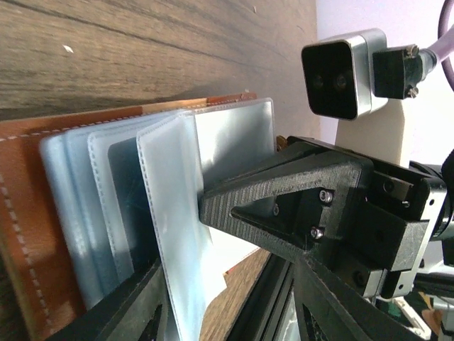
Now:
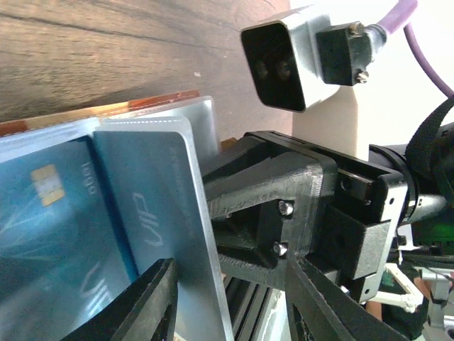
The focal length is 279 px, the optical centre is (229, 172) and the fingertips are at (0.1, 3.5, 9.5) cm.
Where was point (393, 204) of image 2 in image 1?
[432, 206]
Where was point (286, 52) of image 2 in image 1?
[344, 67]
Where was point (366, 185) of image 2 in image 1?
[407, 187]
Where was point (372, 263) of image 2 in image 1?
[408, 259]
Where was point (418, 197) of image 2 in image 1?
[452, 214]
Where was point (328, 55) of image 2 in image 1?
[381, 72]
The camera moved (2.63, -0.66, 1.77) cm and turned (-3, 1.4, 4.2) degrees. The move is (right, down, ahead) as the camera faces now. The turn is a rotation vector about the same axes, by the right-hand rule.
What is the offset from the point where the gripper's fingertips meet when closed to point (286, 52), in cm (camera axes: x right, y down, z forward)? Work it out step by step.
Match in image 1: (344, 67)
Lens distortion: small
With the camera's turn undone = (344, 67) rotated by (3, -1.4, -4.2) degrees = (330, 43)
Shift in x = 330 - 286 = 44 px
Pixels from centre = 330 - 229 = 101 px
Depth = (focal length * move right - pixels from centre * move ahead) / shift = (279 * 2.63 - 101 * 1.77) / 44 = (733.77 - 178.77) / 44 = 555 / 44 = 12.6 cm
Right of the camera = (x - centre x) * depth / focal length = (286 - 229) * 12.6 / 279 = 2.6 cm
Down from the camera = (y - centre y) * depth / focal length = (52 - 172) * 12.6 / 279 = -5.4 cm
From the fingertips = (right, down, depth) - fingertips = (2.6, -5.4, 12.6) - (0.1, 3.5, 9.5) = (2.5, -8.9, 3.1) cm
Is that point where the fingertips would close? no
